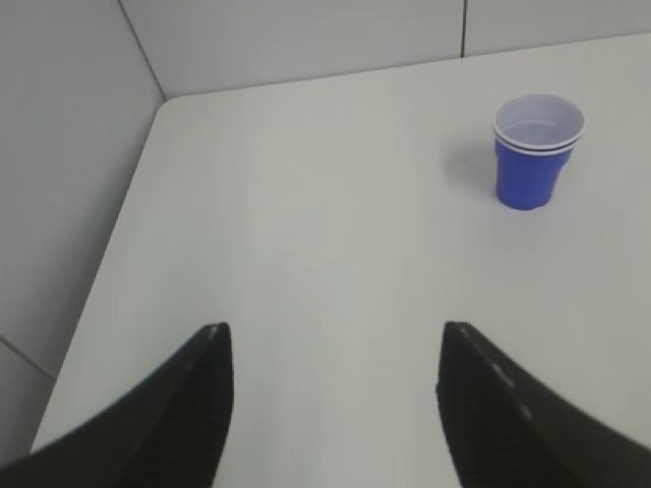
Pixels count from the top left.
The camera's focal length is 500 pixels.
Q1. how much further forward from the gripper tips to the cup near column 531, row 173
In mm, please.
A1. Around 318 mm forward.

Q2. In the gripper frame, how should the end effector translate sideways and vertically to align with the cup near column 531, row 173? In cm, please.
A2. Move the gripper 17.2 cm to the right and 3.9 cm down.

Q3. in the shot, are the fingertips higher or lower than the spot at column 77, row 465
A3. The fingertips are higher in the shot.

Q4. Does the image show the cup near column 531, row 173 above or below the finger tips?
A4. In the image, the cup near column 531, row 173 is above the finger tips.

